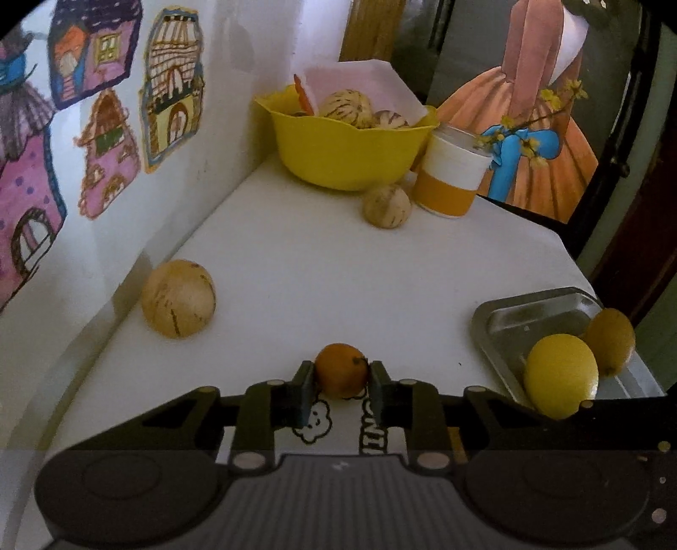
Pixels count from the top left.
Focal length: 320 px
By what amount is the white-and-orange cup at pixel (x=451, y=174) deeper than the point at (x=392, y=285)?
Answer:
I'd say 8.0 cm.
Is the smaller striped fruit at pixel (x=387, y=207) or is the striped tan melon at pixel (x=179, y=298) the farther one from the camera?
Answer:
Probably the smaller striped fruit.
what is distance of the small orange fruit at pixel (x=342, y=370) to the camera
Answer:
The small orange fruit at pixel (x=342, y=370) sits about 14.3 cm away.
Find how much deeper the white table at pixel (x=339, y=271) is than the point at (x=243, y=410) in this image.
Answer:
The white table at pixel (x=339, y=271) sits 16.4 cm further back.
Between the yellow bowl at pixel (x=347, y=148) and the point at (x=122, y=246), what's closest to the camera?
Answer:
Looks like the point at (x=122, y=246).
Determine the distance from the point at (x=475, y=184) to the white table at pixel (x=339, y=271).
Answer:
Best guess: 22.1 cm.
Is the point at (x=527, y=147) more in the foreground than the point at (x=471, y=122)? Return a boolean.
Answer:
true
